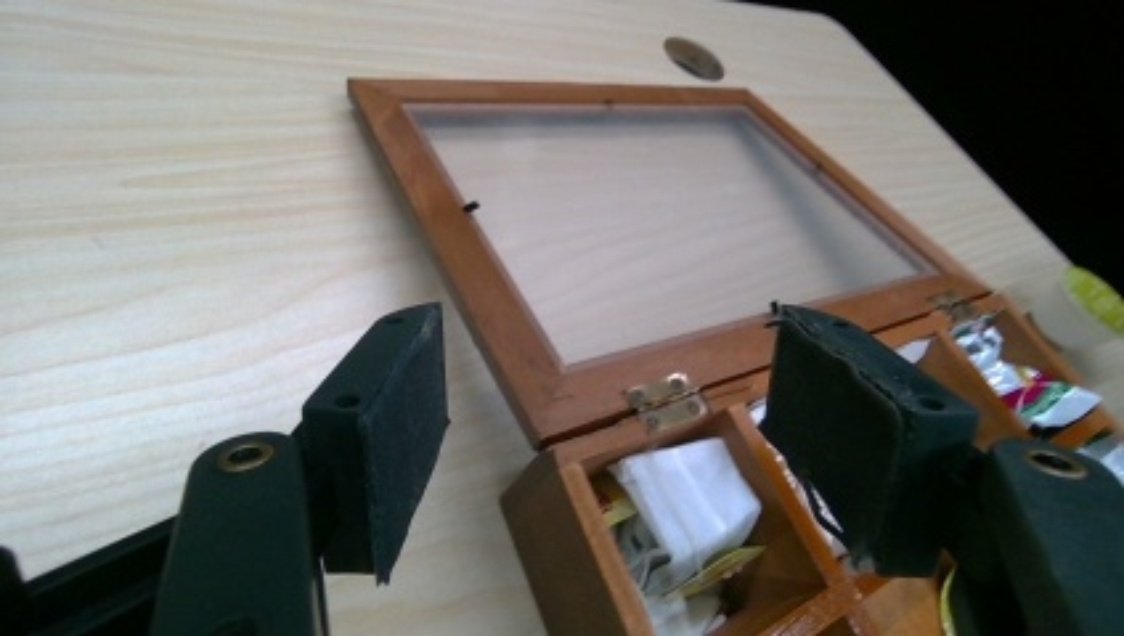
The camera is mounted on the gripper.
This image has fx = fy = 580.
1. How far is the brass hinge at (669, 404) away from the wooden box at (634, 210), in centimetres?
~14.8 cm
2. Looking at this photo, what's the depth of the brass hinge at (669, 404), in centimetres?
Around 17.3 cm.
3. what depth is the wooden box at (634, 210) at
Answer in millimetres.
Around 297 mm.
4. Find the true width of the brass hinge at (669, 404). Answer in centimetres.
Approximately 1.4 cm.
